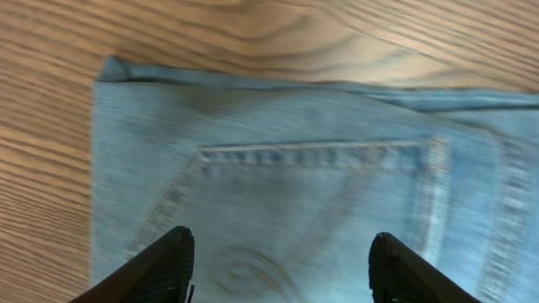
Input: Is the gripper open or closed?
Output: The gripper is open.
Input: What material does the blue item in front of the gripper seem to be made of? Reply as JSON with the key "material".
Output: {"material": "denim"}
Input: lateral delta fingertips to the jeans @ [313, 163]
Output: Right: 0.018 metres
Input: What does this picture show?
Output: A folded piece of blue denim with a stitched pocket lies on a brown wood-grain surface, with two black gripper fingers at the bottom edge.
